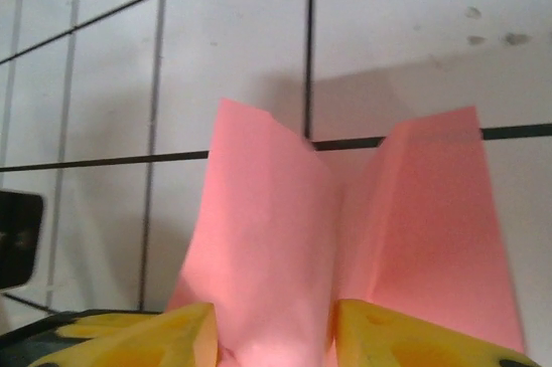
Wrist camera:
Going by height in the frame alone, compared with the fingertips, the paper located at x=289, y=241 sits higher.
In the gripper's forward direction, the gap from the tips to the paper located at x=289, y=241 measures 5.6 centimeters.
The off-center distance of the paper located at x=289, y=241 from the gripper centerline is 0.7 centimeters to the right.
